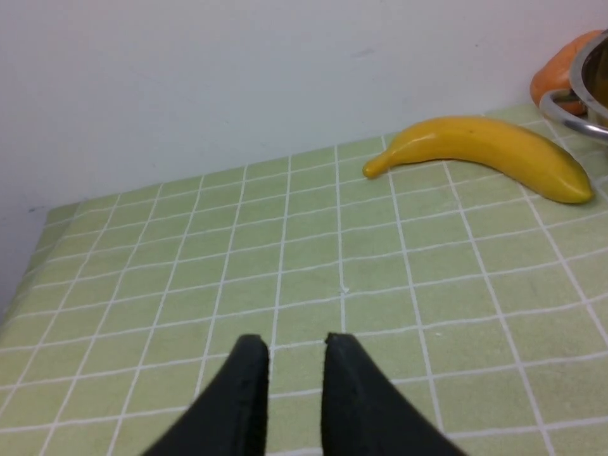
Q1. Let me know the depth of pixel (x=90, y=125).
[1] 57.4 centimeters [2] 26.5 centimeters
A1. 1

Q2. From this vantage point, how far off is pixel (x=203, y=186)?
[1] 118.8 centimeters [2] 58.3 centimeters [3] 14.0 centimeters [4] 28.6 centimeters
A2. 2

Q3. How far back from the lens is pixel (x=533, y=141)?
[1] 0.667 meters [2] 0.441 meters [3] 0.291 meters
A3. 2

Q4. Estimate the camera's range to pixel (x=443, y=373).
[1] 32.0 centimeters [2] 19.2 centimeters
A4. 1

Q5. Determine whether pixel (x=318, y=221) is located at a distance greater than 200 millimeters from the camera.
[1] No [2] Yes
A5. 2

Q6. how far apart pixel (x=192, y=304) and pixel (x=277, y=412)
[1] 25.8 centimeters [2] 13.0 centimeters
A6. 2

